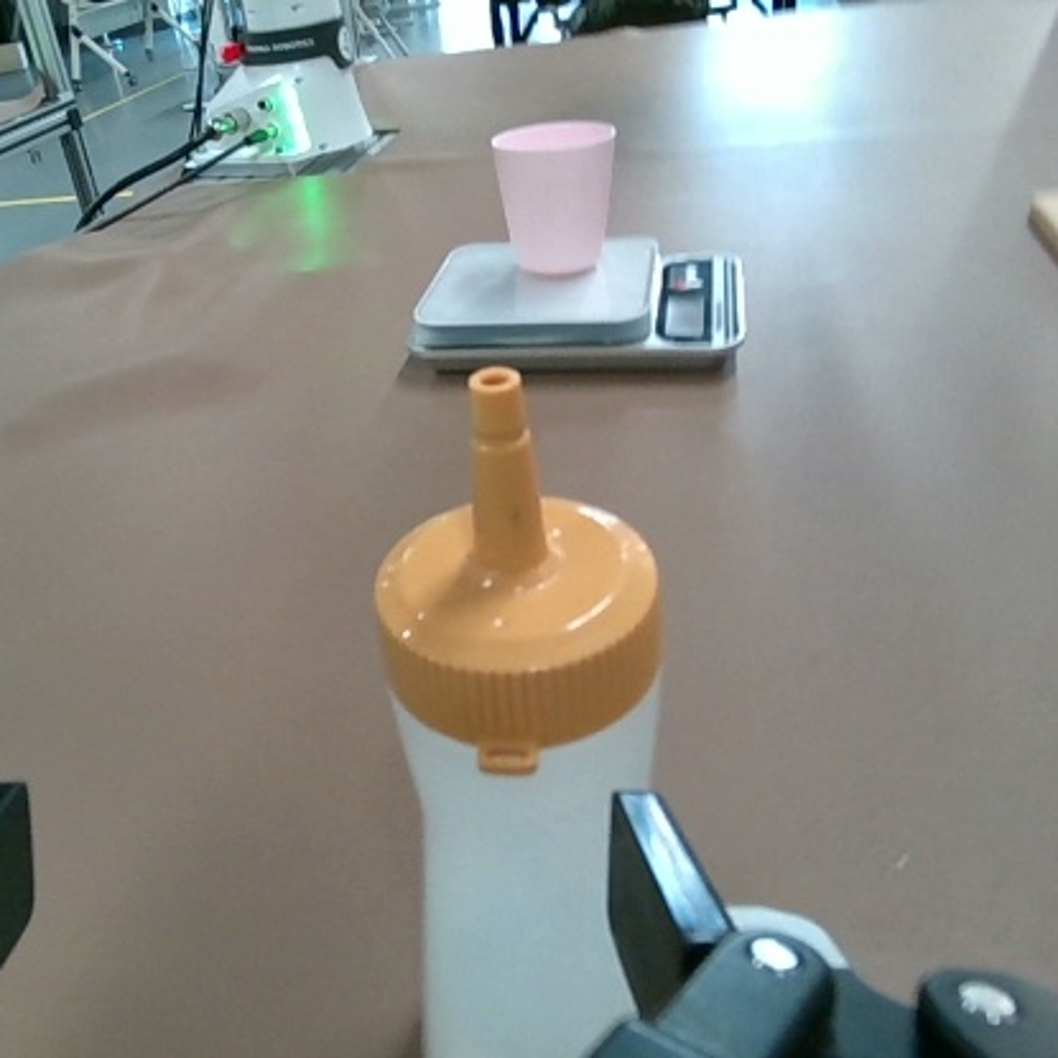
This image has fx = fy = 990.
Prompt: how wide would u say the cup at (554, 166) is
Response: around 6.5 cm

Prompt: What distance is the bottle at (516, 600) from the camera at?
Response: around 17.0 cm

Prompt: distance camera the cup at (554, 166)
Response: around 58.9 cm

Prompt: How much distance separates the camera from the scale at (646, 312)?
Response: around 57.7 cm

